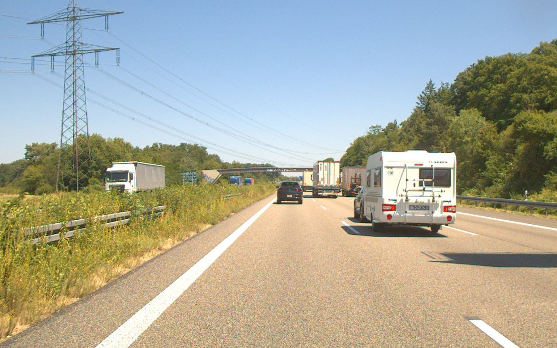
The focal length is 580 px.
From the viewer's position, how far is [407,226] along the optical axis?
61.5 feet

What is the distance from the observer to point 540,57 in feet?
214

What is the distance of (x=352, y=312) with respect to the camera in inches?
272

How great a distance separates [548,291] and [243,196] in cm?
3456

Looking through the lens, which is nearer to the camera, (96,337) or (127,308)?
(96,337)

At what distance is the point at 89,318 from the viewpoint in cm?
670

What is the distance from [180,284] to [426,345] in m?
4.48

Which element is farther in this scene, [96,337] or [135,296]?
[135,296]

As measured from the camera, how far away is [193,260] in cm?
1174

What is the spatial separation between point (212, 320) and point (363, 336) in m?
1.72

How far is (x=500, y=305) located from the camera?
24.3ft

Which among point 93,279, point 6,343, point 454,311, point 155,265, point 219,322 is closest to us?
point 6,343

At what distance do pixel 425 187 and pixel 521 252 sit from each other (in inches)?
140

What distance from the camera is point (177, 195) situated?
2132cm

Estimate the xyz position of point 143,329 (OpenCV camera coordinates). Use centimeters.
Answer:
(-141, 155, 616)

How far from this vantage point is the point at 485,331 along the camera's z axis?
240 inches

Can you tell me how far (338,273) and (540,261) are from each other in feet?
15.3

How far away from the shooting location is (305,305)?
24.4ft

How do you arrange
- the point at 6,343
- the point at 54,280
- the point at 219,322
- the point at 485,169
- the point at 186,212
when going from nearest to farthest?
the point at 6,343
the point at 219,322
the point at 54,280
the point at 186,212
the point at 485,169

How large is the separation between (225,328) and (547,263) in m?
7.85

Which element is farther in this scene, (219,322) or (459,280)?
(459,280)

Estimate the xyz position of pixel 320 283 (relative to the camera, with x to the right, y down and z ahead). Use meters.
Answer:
(0.64, 1.61, 8.95)

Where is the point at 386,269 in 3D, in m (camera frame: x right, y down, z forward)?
(1.97, 1.65, 10.52)
